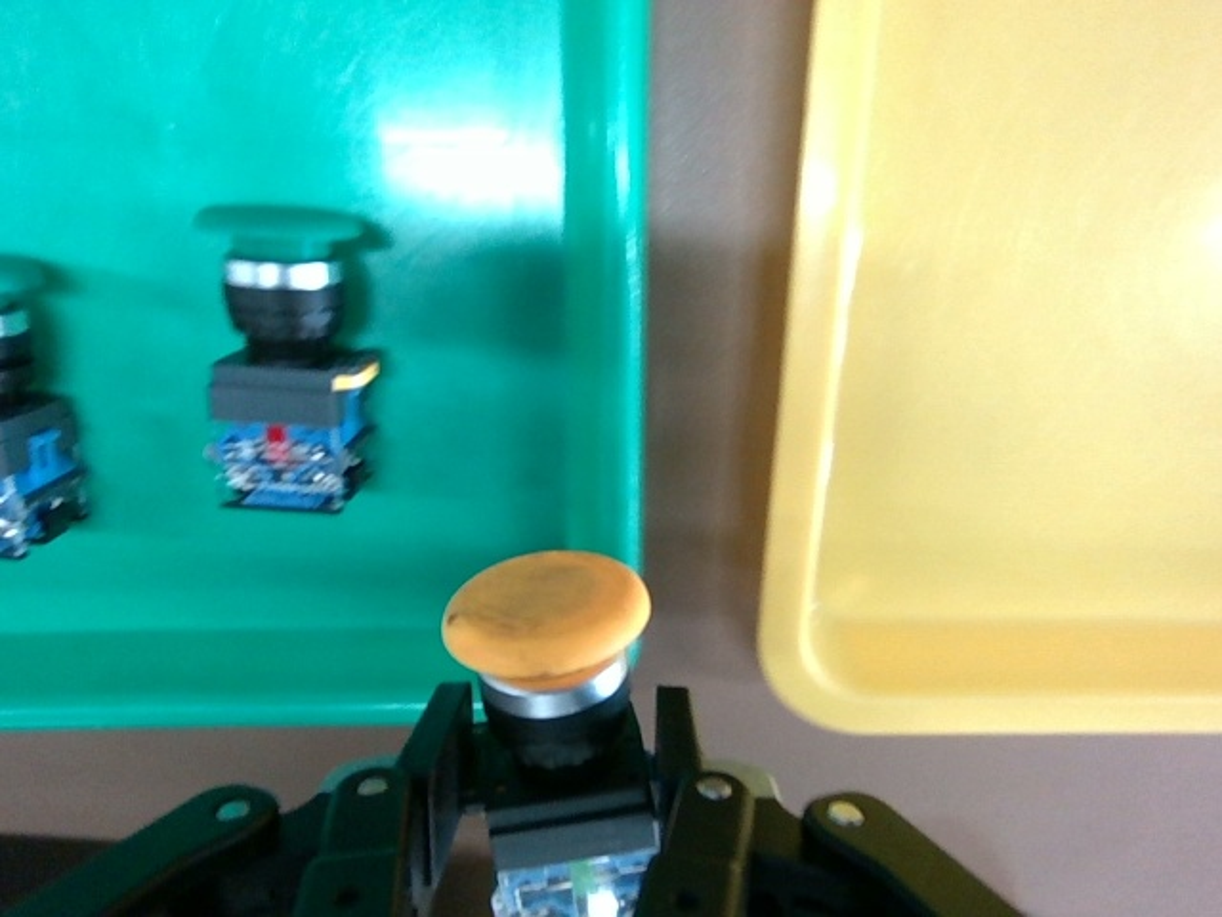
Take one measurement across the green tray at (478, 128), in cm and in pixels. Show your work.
Actual span ≈ 17.5 cm
Edge pixels: (41, 363), (640, 363)
Apparent span = 640 - 41 = 599 px
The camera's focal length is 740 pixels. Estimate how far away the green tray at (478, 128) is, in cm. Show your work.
Depth = focal length * actual span / apparent span = 740 * 17.5 / 599 = 21.6 cm
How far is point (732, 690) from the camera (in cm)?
25.4
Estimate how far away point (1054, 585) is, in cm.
24.8
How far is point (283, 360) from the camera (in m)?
0.192
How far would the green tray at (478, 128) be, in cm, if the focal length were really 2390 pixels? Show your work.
Depth = focal length * actual span / apparent span = 2390 * 17.5 / 599 = 69.8 cm
